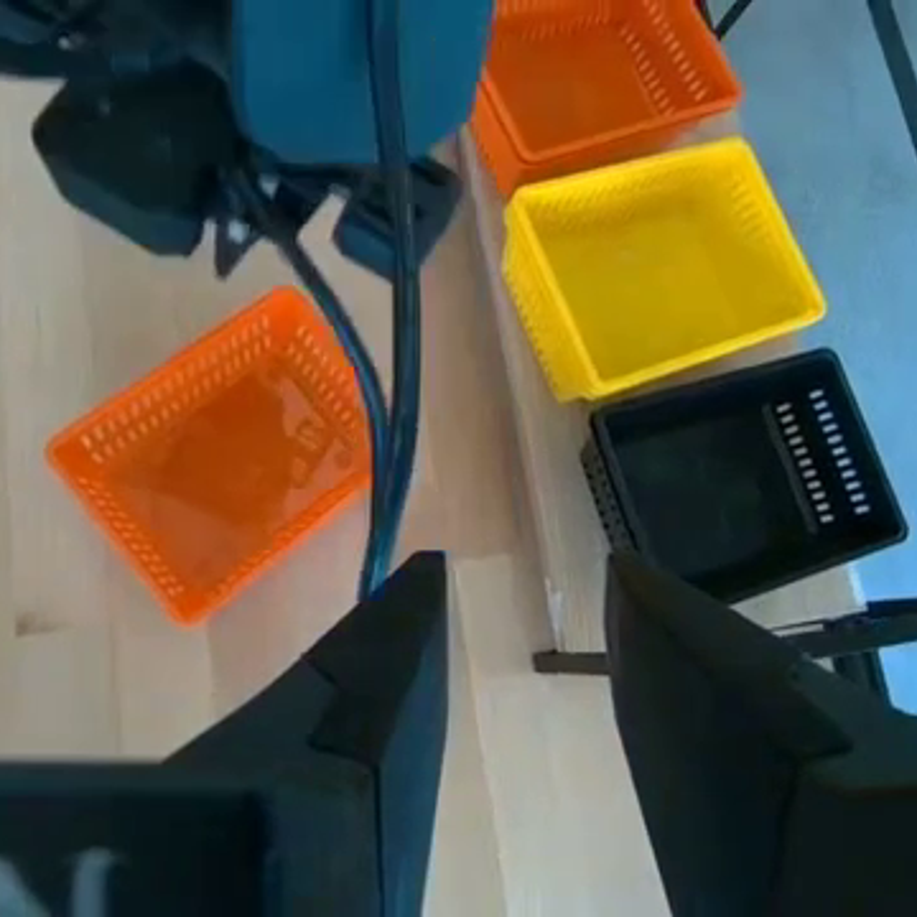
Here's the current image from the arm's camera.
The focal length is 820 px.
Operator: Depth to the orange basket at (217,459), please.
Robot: Approx. 469 mm.
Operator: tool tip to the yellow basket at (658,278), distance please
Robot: Approx. 427 mm.
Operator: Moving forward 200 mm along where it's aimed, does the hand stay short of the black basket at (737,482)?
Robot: Yes.
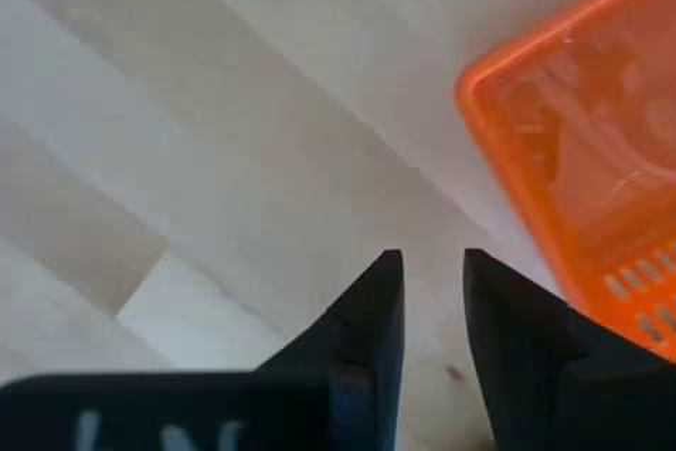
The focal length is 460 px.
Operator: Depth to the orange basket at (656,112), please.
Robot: Approx. 171 mm.
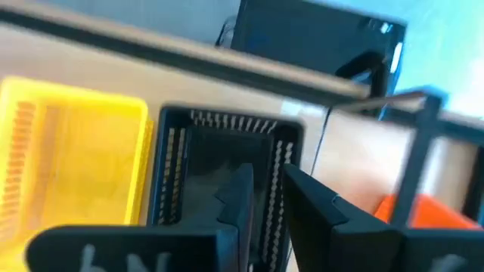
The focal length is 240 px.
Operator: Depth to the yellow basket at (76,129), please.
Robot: Approx. 255 mm.
